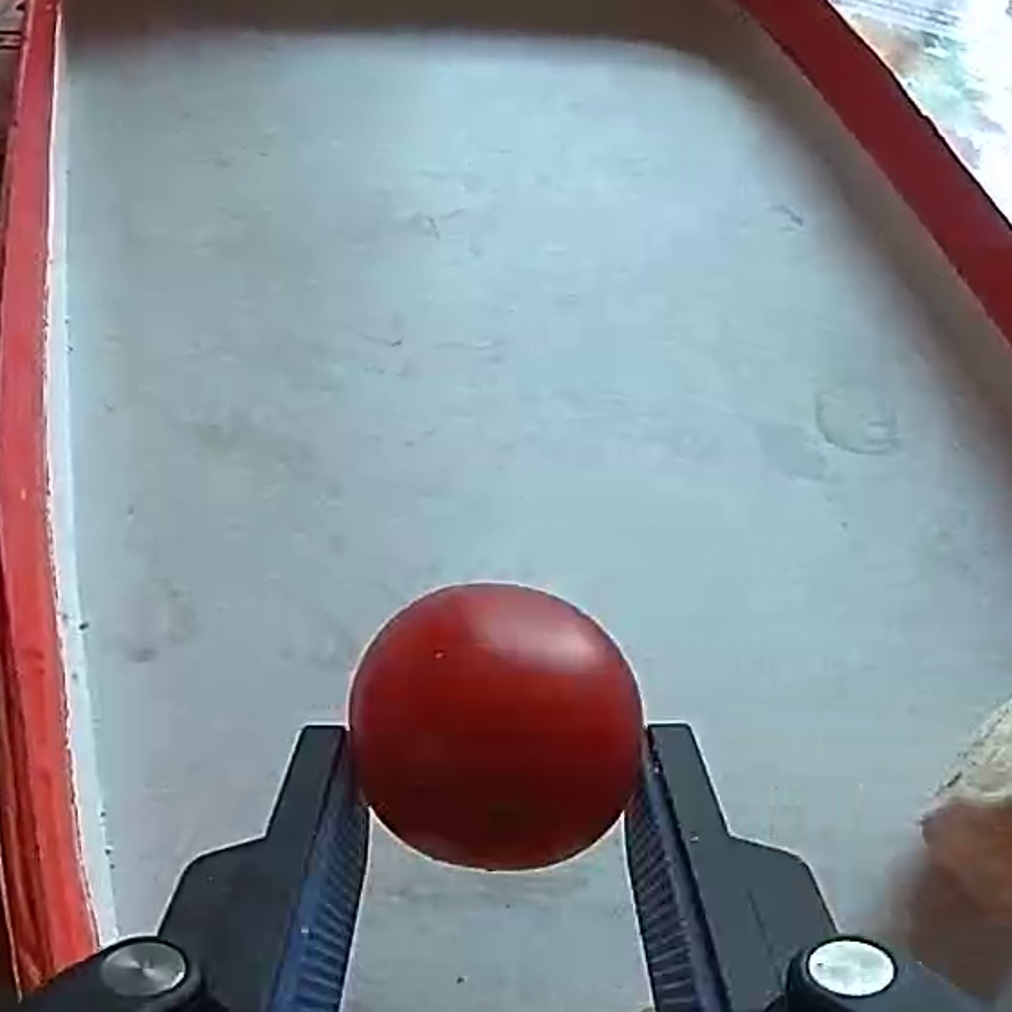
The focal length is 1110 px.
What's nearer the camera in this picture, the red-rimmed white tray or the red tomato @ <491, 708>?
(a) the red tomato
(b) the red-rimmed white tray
(a)
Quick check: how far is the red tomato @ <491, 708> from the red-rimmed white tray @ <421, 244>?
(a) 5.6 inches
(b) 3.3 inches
(a)
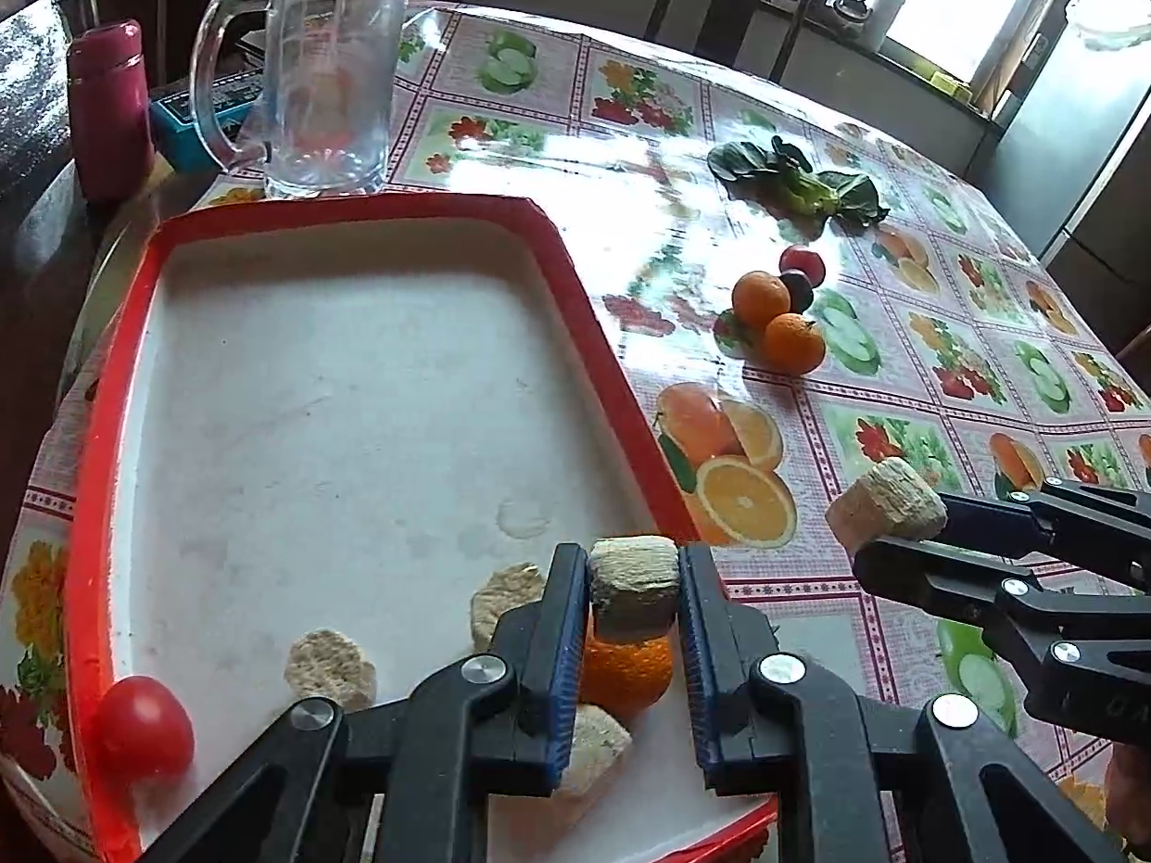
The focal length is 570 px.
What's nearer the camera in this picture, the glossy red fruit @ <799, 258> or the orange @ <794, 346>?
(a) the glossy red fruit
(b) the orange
(b)
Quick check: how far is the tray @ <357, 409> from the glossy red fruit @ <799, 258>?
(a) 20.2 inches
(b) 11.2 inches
(b)
